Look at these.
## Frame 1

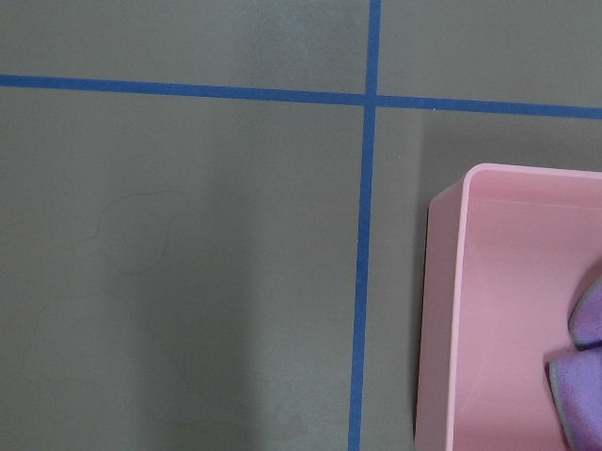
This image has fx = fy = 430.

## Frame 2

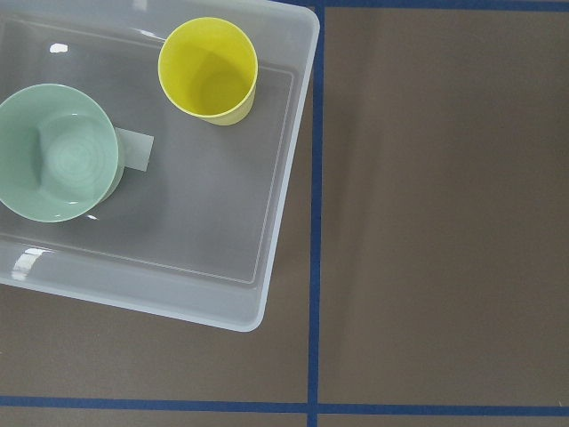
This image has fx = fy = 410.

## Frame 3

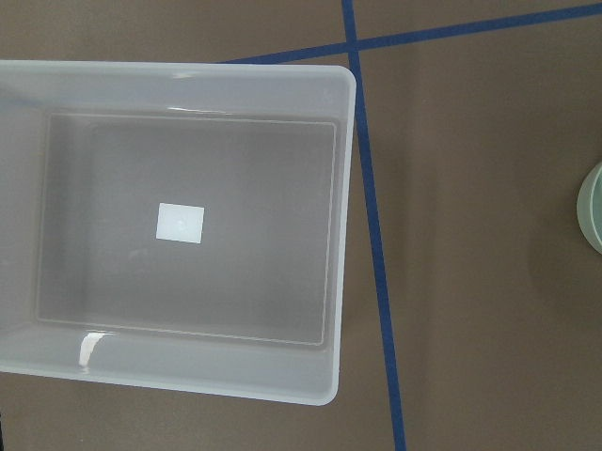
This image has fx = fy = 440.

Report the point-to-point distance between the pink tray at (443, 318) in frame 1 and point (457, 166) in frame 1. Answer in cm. 14.4
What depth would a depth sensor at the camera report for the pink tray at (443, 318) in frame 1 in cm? 30.0
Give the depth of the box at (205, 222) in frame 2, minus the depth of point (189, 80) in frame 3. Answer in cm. 6.1
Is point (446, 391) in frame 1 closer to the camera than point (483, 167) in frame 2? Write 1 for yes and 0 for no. 1
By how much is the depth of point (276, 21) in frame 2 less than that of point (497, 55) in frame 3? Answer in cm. 7.5
